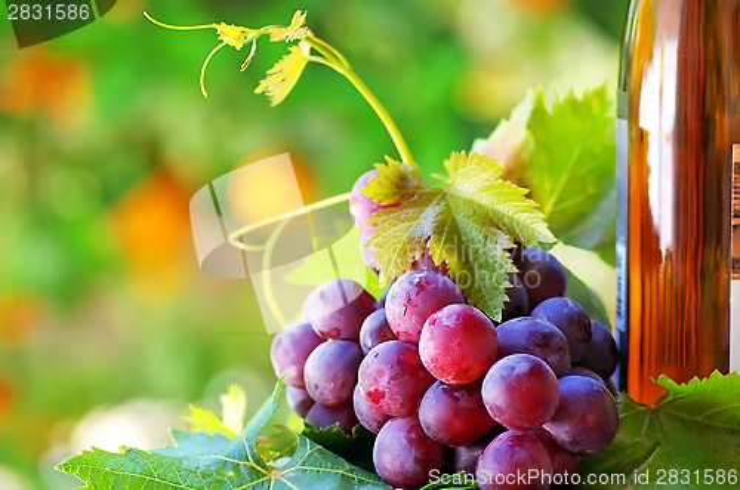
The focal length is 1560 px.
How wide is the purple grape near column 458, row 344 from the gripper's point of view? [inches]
around 0.8 in

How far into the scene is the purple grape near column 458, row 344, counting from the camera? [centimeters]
around 40.8 cm

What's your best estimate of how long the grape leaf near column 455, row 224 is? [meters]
around 0.056 m

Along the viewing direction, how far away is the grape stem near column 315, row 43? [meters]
around 0.462 m

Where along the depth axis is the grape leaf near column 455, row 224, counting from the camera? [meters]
around 0.441 m

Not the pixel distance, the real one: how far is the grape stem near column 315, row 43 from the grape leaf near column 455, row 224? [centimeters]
around 7.0 cm

